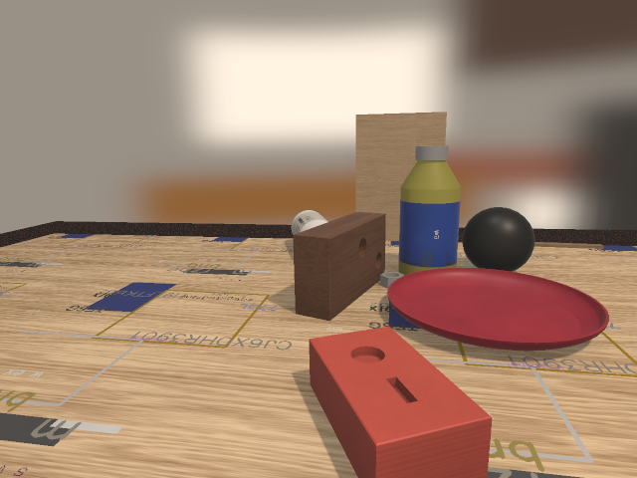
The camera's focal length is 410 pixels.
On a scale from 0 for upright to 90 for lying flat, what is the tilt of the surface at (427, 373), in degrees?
90
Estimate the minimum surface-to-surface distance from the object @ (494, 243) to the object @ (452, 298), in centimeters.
1.4
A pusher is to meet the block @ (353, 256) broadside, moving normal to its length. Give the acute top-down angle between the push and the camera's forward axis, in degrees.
61
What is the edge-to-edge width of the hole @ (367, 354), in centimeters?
1.7
